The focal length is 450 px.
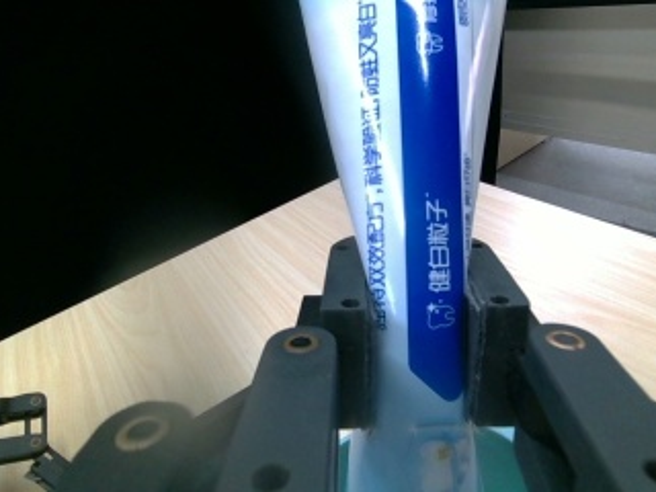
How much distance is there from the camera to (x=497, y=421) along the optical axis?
80 mm

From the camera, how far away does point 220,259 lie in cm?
46.5

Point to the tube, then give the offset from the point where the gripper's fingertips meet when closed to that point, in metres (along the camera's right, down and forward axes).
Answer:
(415,206), offset (-0.002, -0.014, -0.030)

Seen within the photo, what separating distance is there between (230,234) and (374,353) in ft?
1.42

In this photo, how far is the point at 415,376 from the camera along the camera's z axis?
0.273 feet

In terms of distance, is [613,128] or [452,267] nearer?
[452,267]

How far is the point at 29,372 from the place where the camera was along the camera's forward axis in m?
0.39

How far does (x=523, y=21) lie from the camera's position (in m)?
1.37

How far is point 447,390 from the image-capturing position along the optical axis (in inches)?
3.26

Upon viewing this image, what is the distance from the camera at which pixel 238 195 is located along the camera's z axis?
755 millimetres

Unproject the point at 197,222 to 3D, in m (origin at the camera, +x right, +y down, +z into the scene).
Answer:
(-0.206, -0.038, 0.735)

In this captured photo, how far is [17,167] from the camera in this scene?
1.955 feet

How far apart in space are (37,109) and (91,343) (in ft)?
1.16

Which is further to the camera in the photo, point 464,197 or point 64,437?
point 64,437

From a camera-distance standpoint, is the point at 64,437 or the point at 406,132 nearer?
the point at 406,132

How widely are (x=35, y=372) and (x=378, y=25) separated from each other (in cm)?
41.6

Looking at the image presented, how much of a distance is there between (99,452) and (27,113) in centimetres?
65.7

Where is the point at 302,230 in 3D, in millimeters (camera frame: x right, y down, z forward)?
(-25, -16, 473)
